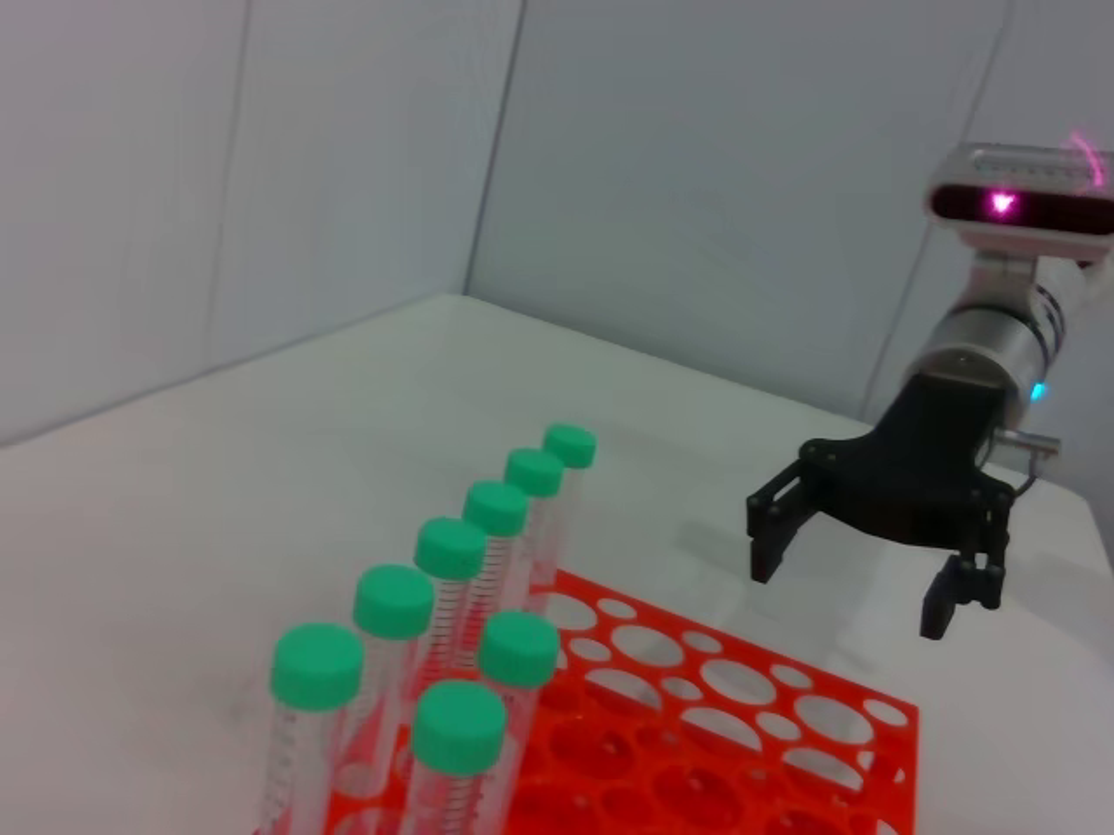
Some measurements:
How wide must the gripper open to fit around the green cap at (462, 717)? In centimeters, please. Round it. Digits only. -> 2
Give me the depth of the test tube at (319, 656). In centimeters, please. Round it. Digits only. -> 25
